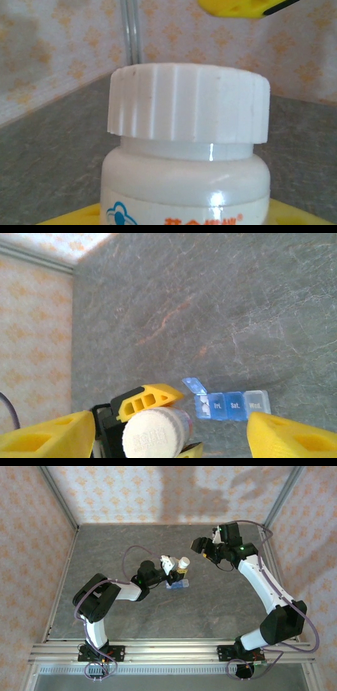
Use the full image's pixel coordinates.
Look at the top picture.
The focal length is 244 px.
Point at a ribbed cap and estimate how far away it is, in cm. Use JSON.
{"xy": [189, 107], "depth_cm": 5.2}
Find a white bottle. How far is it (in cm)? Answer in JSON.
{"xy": [186, 184], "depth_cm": 5.2}
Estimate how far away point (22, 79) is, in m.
0.47
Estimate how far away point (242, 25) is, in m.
0.58
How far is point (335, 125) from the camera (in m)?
0.43
